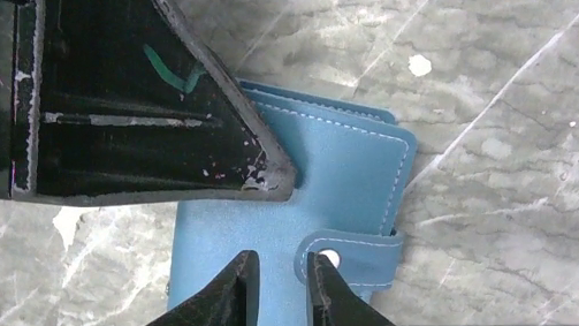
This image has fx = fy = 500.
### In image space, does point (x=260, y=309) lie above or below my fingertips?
below

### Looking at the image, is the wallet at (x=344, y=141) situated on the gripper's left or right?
right

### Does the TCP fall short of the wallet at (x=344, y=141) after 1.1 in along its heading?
yes

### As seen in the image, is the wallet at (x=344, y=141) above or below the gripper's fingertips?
above

